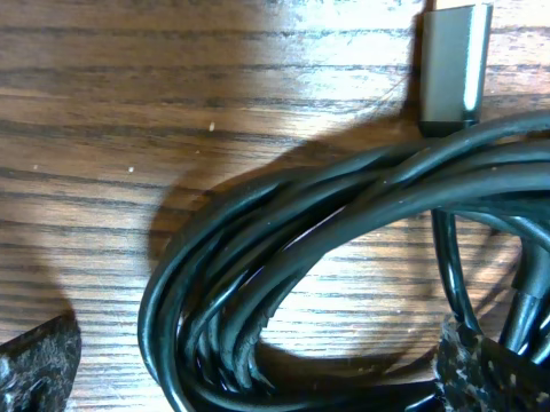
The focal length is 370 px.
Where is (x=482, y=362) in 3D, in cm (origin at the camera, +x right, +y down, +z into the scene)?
(4.3, 3.2, 7.8)

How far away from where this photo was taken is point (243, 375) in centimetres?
9.4

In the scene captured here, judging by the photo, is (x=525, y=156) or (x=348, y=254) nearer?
(x=525, y=156)

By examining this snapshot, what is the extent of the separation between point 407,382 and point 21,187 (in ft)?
0.394

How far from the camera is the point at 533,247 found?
8.6cm

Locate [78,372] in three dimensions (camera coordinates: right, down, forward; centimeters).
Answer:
(-5.4, 4.6, 10.0)

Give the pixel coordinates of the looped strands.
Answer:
(352,229)

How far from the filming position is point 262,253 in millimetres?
79

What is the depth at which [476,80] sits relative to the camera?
0.235ft

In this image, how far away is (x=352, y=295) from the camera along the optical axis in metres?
0.102

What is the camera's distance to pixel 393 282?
10.2cm

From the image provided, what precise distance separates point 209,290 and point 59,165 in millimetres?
41

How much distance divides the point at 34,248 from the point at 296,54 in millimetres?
71

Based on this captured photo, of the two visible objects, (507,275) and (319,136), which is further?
(507,275)

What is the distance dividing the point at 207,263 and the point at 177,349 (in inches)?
0.93

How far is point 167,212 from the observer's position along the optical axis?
0.273 ft

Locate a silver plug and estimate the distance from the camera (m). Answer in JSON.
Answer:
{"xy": [454, 63], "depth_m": 0.071}

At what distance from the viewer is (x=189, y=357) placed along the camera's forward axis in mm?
89
